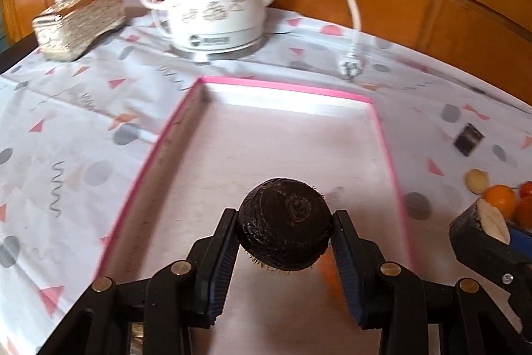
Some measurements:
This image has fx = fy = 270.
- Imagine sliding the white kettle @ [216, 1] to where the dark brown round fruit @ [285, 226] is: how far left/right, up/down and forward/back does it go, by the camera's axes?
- Right by 8.6 centimeters, down by 21.2 centimeters, back by 20.1 centimeters
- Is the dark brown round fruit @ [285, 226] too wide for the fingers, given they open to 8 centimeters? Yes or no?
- No
